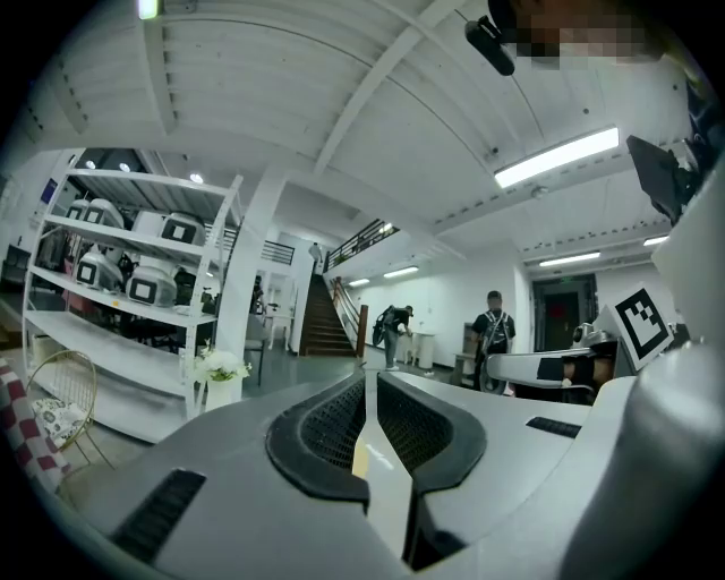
The point at 397,317 is farther from the camera than the point at 460,213 by 2.6 feet.
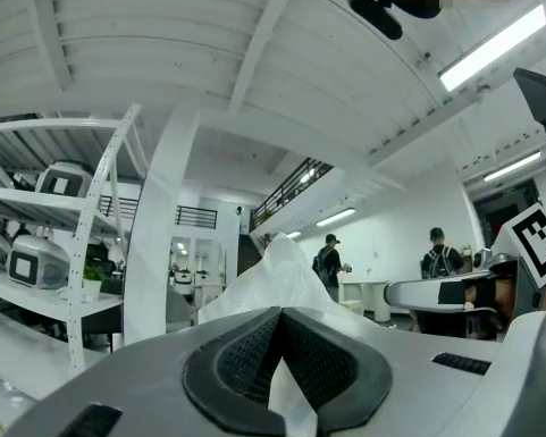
The point at 283,184 is farther from the camera than the point at 233,240 by 5.9 feet.
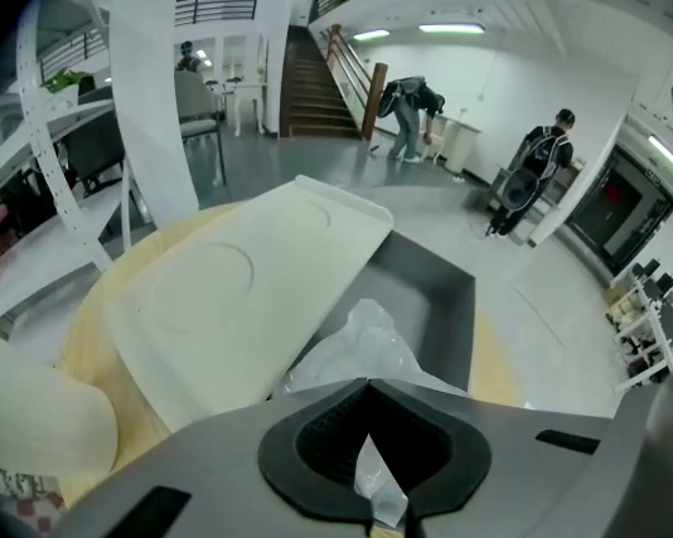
The point at 448,131 is farther from the camera than the point at 240,169 by 2.9 feet.
